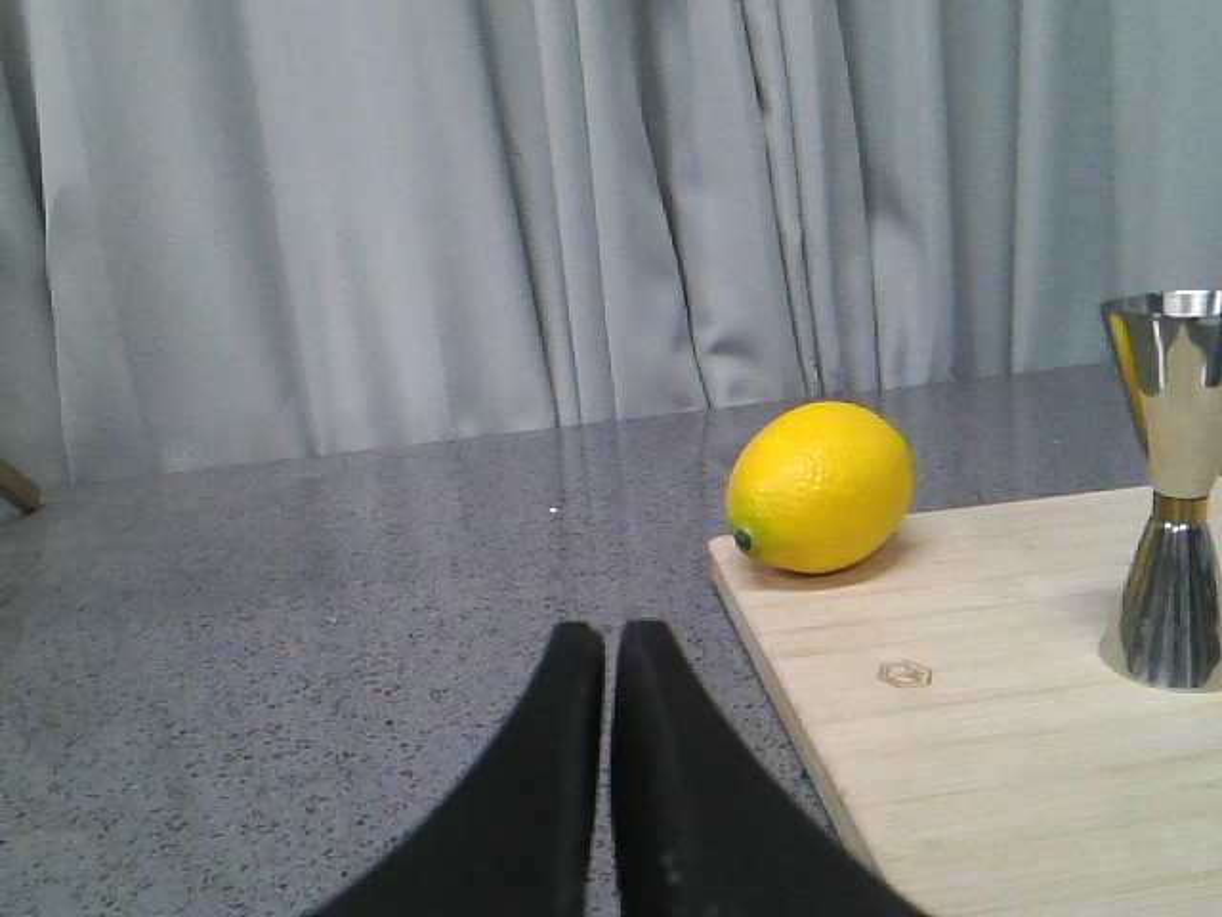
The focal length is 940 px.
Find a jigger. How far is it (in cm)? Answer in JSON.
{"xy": [1165, 635], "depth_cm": 28.7}
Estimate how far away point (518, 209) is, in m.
0.73
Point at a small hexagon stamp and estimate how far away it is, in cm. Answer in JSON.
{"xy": [902, 673], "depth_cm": 30.8}
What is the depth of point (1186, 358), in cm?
26.5
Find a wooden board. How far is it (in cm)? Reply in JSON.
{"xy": [1033, 782], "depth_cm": 25.1}
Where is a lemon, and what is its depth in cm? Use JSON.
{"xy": [821, 488], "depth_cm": 35.9}
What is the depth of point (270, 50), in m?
0.70
